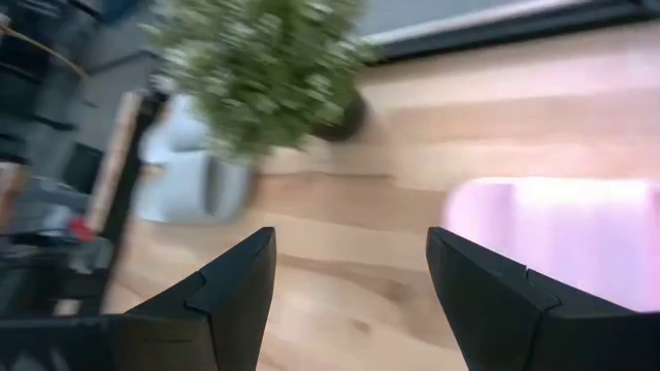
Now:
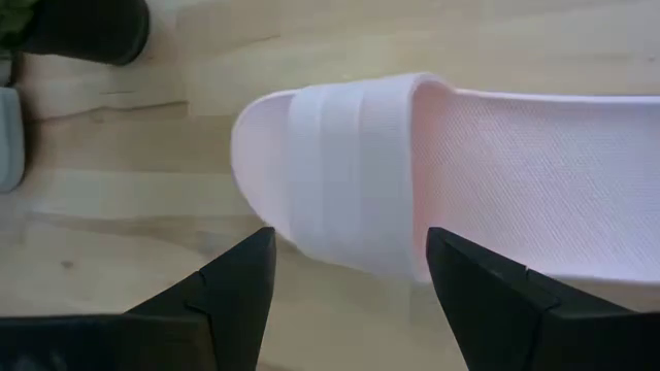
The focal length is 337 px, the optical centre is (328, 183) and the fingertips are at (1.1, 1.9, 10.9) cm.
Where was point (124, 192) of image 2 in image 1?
[324, 238]
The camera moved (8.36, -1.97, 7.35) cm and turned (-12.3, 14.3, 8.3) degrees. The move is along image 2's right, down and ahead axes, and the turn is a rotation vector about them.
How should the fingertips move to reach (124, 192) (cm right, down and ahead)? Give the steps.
Same point in image 1: (324, 238)
Lens distortion: small
Without the rotation = (324, 238) rotated by (12.3, -14.3, -8.3) degrees = (241, 172)
Shift in x = 241 - 124 = 117 px
Pixels from centre = 241 - 328 = -87 px
Depth = (focal length * move right - pixels from centre * move ahead) / shift = (337 * 8.36 - (-87) * 7.35) / 117 = (2817.32 - (-639.45)) / 117 = 3456.77 / 117 = 29.5 cm
Right of the camera ≈ -18.0 cm
Down from the camera ≈ 0.8 cm
From the fingertips = (right, down, depth) - fingertips = (-18.0, 0.8, 29.5) - (1.1, 1.9, 10.9) = (-19.1, -1.1, 18.6) cm
Between the fingers? no
